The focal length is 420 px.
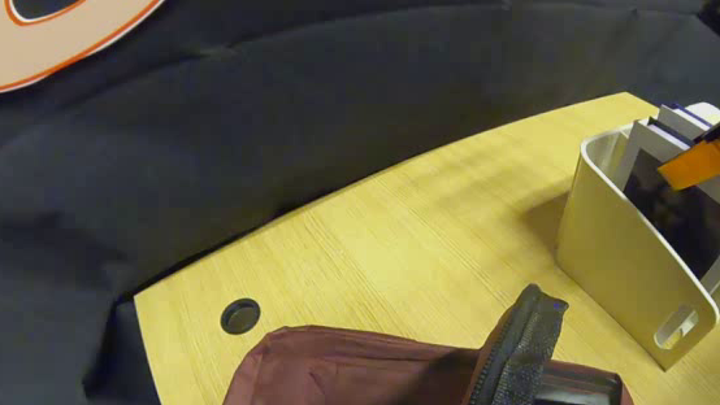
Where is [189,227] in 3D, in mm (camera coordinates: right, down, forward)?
(-241, 27, 555)

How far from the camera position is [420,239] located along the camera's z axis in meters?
0.583

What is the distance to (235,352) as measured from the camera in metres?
0.487

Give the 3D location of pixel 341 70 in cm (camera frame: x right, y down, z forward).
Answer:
(-2.7, -18.4, 48.5)

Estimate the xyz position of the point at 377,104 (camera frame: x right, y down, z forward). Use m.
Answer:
(0.020, -0.154, 0.559)

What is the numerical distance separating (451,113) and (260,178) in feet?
1.052

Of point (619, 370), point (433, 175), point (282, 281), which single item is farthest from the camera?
point (433, 175)

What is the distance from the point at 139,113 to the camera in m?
0.400

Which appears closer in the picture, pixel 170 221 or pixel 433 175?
pixel 170 221

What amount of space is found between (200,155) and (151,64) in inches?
5.96

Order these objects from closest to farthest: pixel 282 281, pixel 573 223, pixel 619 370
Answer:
1. pixel 619 370
2. pixel 573 223
3. pixel 282 281

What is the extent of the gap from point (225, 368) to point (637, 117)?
0.982 metres

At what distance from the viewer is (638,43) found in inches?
27.34

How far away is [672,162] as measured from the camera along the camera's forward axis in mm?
295

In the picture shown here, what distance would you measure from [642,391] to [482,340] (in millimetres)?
206

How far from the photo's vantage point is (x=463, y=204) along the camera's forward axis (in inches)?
24.66

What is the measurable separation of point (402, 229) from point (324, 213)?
0.133 metres

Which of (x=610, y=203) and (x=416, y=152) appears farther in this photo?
(x=416, y=152)

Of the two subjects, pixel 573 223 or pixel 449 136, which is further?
pixel 449 136

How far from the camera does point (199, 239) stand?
0.584m

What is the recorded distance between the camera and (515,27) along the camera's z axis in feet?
1.765

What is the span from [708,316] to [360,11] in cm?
51.2

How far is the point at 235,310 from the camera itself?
21.26 inches
